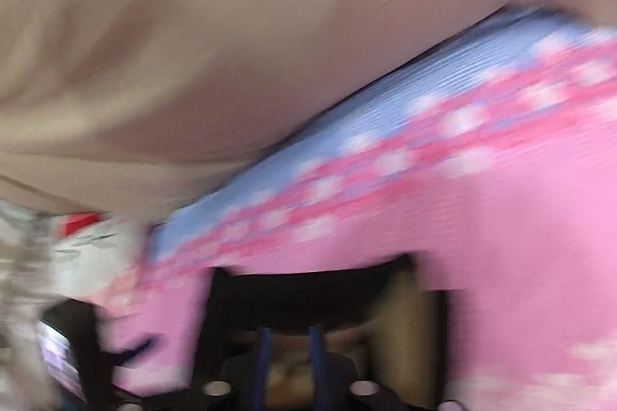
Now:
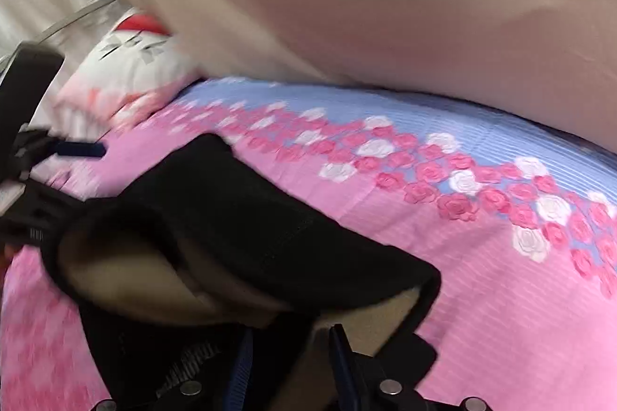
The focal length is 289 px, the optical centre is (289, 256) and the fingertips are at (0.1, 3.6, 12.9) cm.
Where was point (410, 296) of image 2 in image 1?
[408, 287]
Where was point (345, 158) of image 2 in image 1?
[310, 215]
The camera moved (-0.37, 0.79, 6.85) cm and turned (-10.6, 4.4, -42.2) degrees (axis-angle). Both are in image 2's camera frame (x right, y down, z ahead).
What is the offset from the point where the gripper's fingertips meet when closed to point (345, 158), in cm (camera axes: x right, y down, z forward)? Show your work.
Match in image 1: (310, 215)
Lens distortion: too large to triangulate
Depth by eye ≈ 25.9 cm
Right of the camera ≈ 5.3 cm
Down from the camera ≈ -9.3 cm
Offset = (right, down, depth) - fingertips = (5.3, -9.3, 25.9) - (0.1, 3.6, 12.9) = (5.2, -12.9, 13.0) cm
If I closed now, would that point be between the fingertips? no
